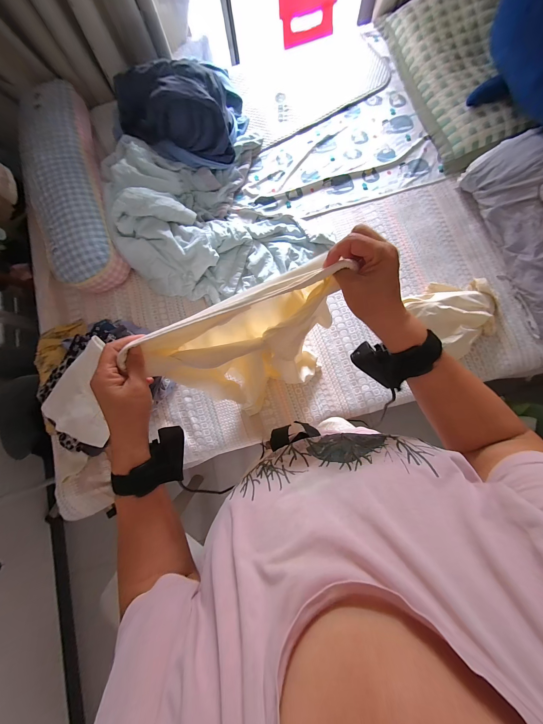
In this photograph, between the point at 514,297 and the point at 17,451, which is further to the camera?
the point at 17,451

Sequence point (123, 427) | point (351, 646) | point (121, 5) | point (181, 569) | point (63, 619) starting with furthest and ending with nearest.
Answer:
1. point (63, 619)
2. point (121, 5)
3. point (181, 569)
4. point (123, 427)
5. point (351, 646)

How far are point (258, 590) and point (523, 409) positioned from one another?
128.1cm

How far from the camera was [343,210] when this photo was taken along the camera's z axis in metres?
0.920

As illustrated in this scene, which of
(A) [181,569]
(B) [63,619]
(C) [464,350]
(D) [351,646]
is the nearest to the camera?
(D) [351,646]

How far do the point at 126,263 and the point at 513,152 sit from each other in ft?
4.288

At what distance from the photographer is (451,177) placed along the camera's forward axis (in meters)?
0.901

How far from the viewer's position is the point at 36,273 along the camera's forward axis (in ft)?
3.036

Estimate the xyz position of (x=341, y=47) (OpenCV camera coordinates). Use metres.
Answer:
(0.292, -1.310, 1.053)

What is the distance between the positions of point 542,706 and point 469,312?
34.06 inches

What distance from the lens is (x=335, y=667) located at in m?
0.143

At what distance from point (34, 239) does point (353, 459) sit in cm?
129.7

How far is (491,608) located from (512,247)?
3.351ft

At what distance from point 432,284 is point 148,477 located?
37.69 inches

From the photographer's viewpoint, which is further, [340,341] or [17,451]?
[17,451]

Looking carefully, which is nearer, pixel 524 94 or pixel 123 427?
pixel 123 427

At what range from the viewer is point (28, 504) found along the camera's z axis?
3.243 ft

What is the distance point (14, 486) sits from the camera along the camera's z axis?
111.2 cm

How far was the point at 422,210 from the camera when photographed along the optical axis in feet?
2.922

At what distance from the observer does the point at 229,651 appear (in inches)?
6.76

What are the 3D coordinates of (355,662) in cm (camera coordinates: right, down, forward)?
(4.7, 16.9, 14.2)

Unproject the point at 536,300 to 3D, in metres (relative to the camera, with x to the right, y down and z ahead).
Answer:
(0.784, -0.182, 0.749)

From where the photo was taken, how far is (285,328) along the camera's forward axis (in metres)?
0.391
